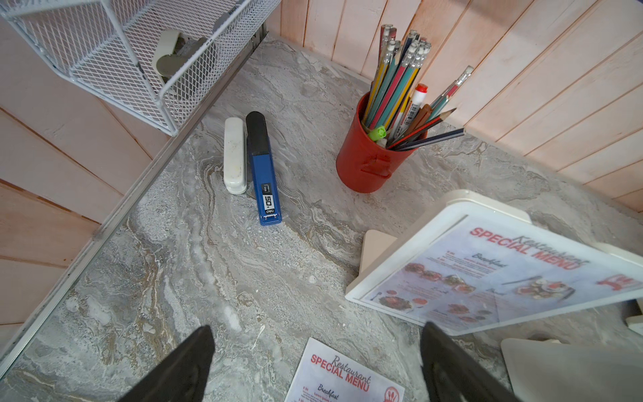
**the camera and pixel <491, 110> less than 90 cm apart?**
yes

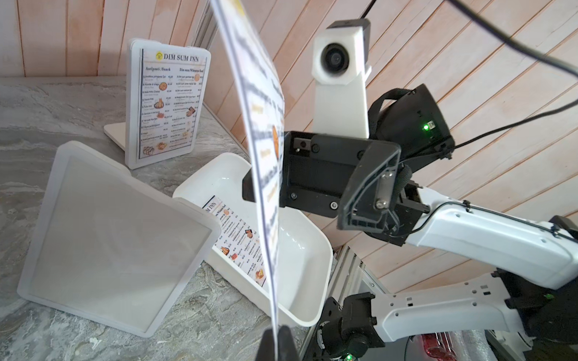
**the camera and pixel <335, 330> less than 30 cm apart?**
no

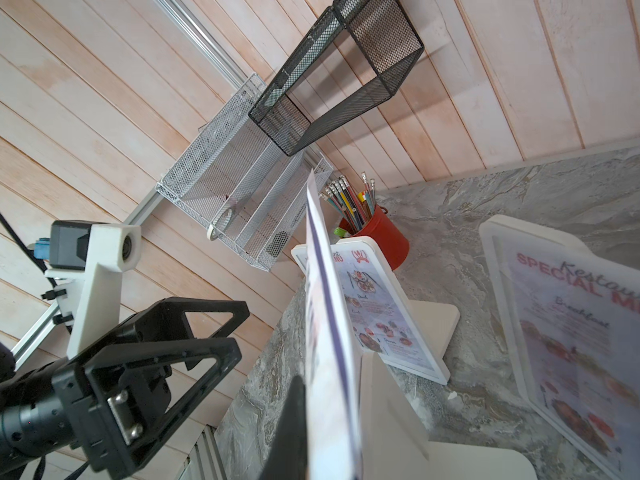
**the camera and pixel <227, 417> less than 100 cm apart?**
yes

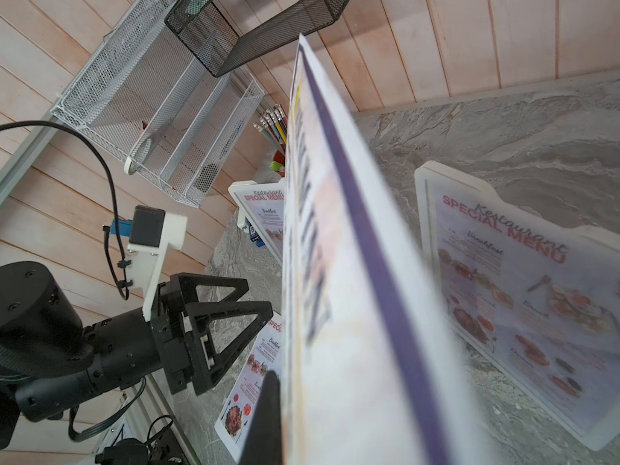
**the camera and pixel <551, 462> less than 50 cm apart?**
yes

